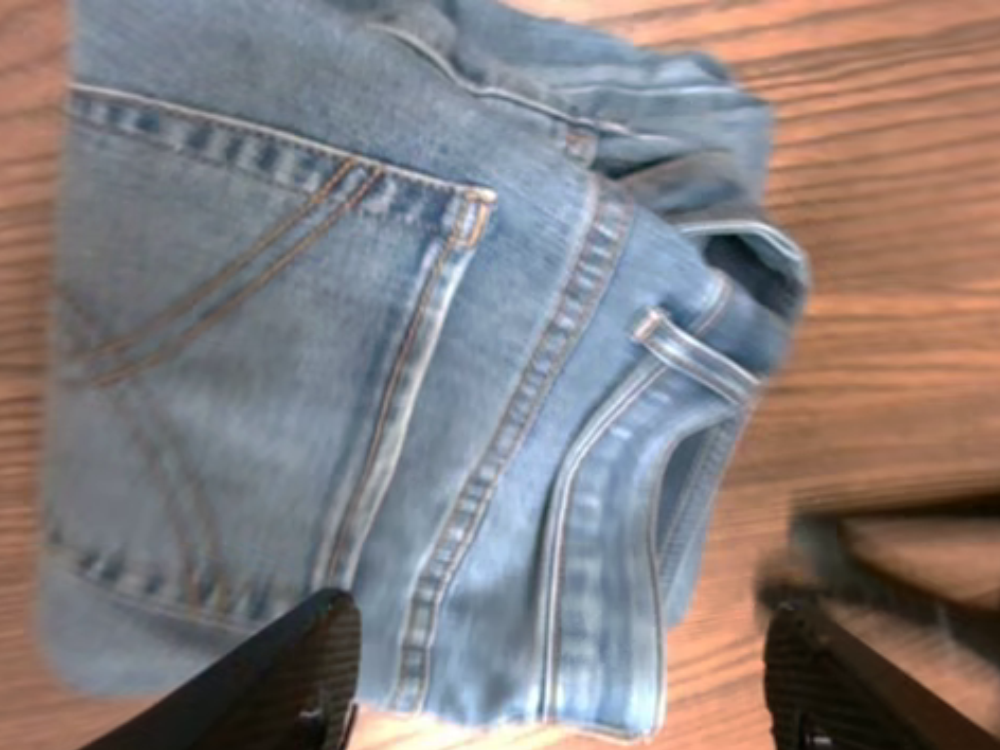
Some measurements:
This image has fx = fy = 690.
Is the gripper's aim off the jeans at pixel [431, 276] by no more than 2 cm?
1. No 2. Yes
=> 1
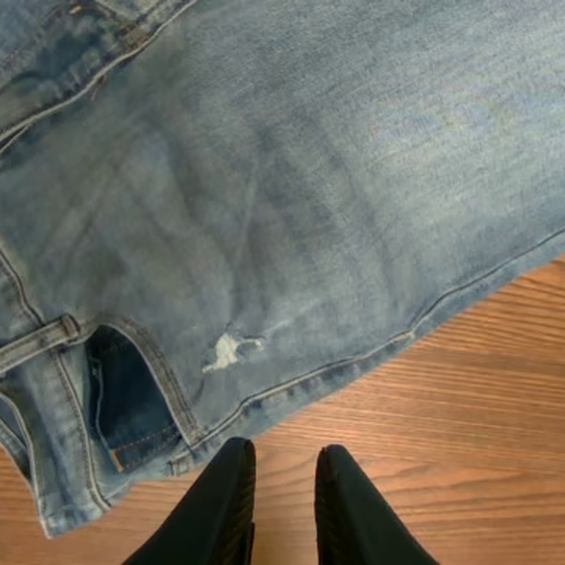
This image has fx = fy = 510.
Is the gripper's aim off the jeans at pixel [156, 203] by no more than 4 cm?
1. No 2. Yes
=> 1
